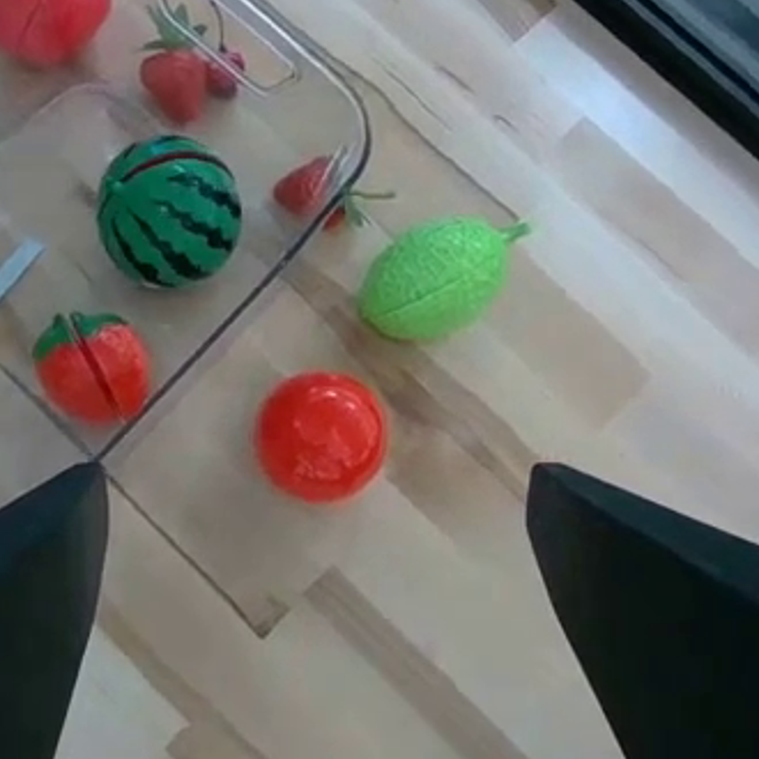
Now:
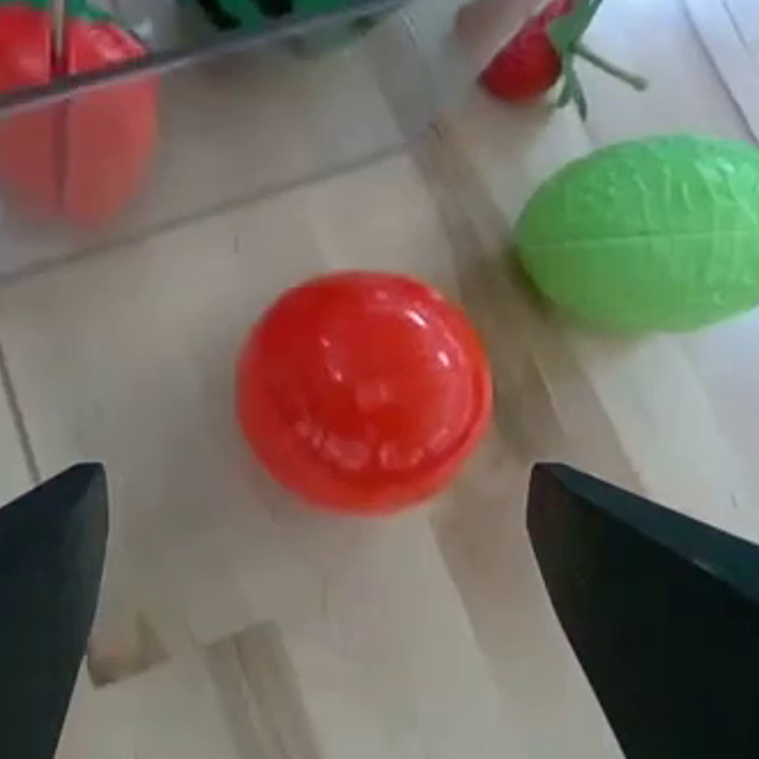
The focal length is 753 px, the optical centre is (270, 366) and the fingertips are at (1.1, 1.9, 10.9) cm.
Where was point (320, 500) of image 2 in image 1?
[326, 498]
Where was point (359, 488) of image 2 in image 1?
[342, 484]
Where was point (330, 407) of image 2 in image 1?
[311, 454]
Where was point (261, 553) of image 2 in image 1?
[311, 535]
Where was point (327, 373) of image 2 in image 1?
[304, 439]
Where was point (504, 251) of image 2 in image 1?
[362, 320]
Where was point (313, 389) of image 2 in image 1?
[300, 449]
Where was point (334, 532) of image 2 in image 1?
[341, 508]
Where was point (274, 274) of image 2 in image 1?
[246, 386]
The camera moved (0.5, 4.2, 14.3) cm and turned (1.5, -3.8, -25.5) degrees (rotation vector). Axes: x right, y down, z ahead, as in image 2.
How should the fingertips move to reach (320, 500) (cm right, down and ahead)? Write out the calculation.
Same point in image 1: (326, 498)
Lens distortion: small
With the camera's turn undone = (326, 498) rotated by (-1.5, 3.8, 25.5) degrees = (308, 541)
Shift in y = 541 - 500 = 41 px
Pixels from centre = 541 - 366 = 175 px
Depth = (focal length · move down - pixels from centre · move ahead) / shift = (753 · 4.2 - 175 · 14.3) / 41 = (3162.6 - 2502.5) / 41 = 660.1 / 41 = 16.1 cm
Right of the camera = (x - centre x) · depth / focal length = (320 - 270) · 16.1 / 753 = 1.1 cm
Down from the camera = (y - centre y) · depth / focal length = (500 - 366) · 16.1 / 753 = 2.9 cm
From the fingertips = (right, down, depth) - fingertips = (1.1, 2.9, 16.1) - (1.1, 1.9, 10.9) = (0.0, 1.0, 5.2) cm
Would the fingertips close on that exact spot? no
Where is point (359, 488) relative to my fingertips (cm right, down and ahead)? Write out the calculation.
Same point in image 1: (342, 484)
Lens distortion: small
With the camera's turn undone = (342, 484) rotated by (-1.5, 3.8, 25.5) degrees = (329, 535)
Shift in y = 535 - 488 = 47 px
Pixels from centre = 535 - 366 = 169 px
Depth = (focal length · move down - pixels from centre · move ahead) / shift = (753 · 4.2 - 169 · 14.3) / 47 = (3162.6 - 2416.7) / 47 = 745.9 / 47 = 15.9 cm
Right of the camera = (x - centre x) · depth / focal length = (359 - 270) · 15.9 / 753 = 1.9 cm
Down from the camera = (y - centre y) · depth / focal length = (488 - 366) · 15.9 / 753 = 2.6 cm
From the fingertips = (right, down, depth) - fingertips = (1.9, 2.6, 15.9) - (1.1, 1.9, 10.9) = (0.8, 0.7, 5.0) cm
Would the fingertips close on that exact spot? no
